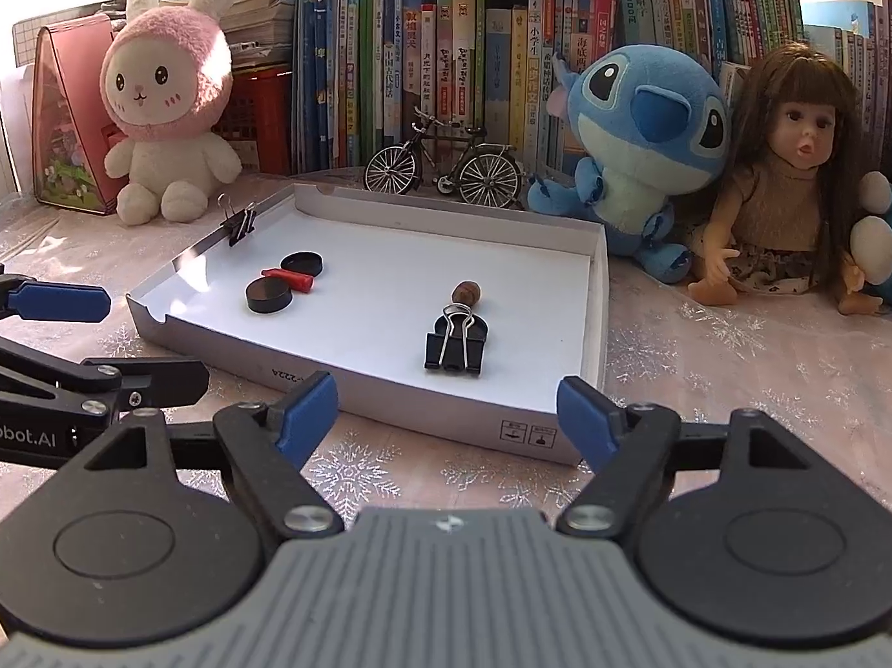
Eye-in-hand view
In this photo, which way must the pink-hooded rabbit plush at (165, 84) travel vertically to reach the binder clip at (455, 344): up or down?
Down.
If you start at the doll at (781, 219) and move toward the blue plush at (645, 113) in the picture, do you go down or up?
Up.
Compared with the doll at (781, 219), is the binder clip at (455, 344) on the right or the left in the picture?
Left.
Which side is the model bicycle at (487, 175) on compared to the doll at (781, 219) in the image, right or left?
Left.
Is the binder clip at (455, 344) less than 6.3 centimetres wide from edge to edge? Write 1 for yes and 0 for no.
1
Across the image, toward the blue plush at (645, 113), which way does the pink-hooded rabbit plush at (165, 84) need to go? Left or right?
Right.
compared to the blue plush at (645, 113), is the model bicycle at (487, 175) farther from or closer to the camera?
Farther.
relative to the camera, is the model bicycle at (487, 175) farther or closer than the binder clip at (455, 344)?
Farther.
